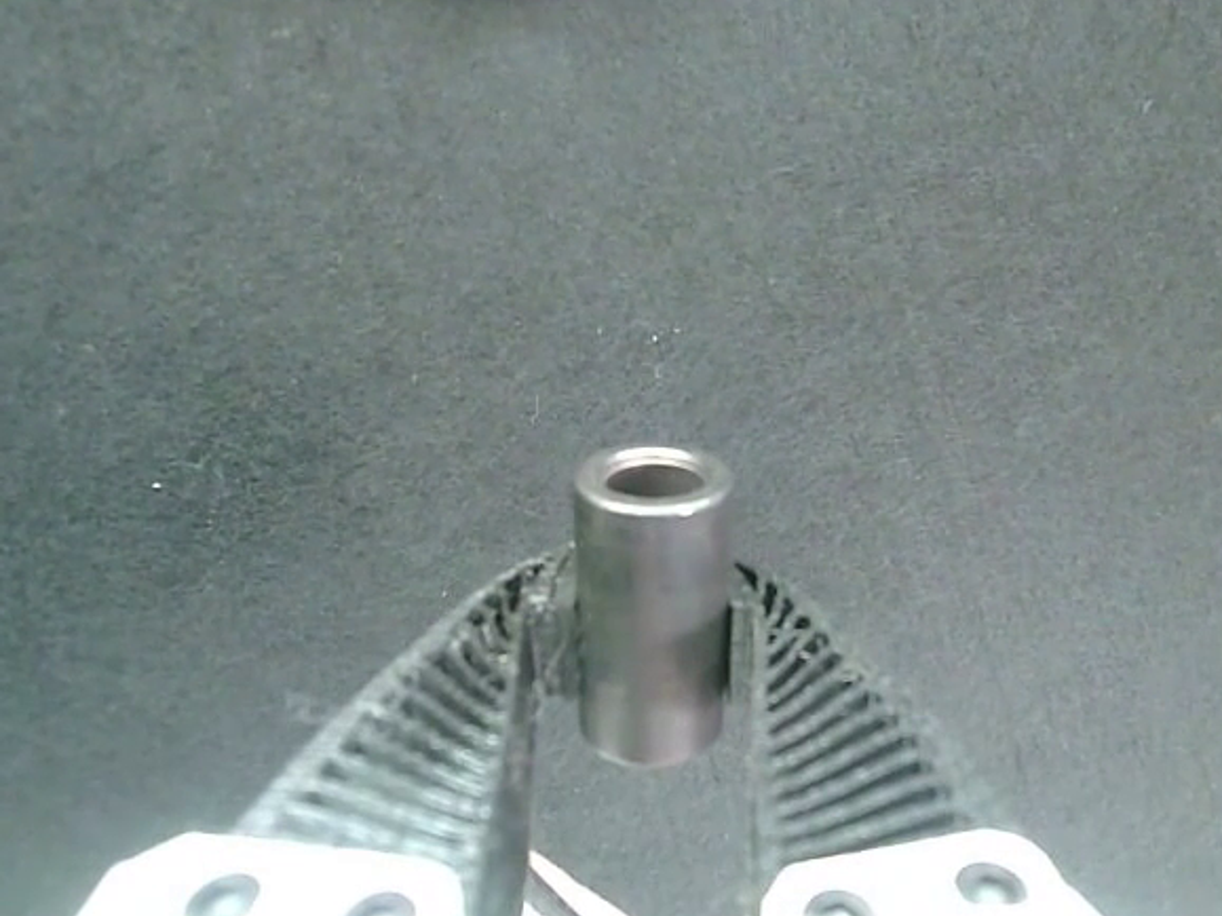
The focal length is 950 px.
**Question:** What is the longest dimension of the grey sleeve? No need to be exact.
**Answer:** Roughly 4 centimeters.

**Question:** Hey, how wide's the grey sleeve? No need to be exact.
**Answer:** About 2 centimeters.

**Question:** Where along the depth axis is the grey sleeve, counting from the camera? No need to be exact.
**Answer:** 12 centimeters, roughly.

